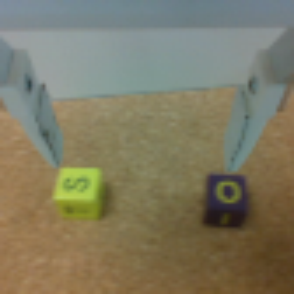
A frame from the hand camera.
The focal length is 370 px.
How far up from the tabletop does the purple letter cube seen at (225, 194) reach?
I'd say 3.5 cm.
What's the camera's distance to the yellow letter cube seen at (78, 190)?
The depth is 31.8 cm.
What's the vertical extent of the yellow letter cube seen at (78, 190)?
It stands 3.7 cm high.
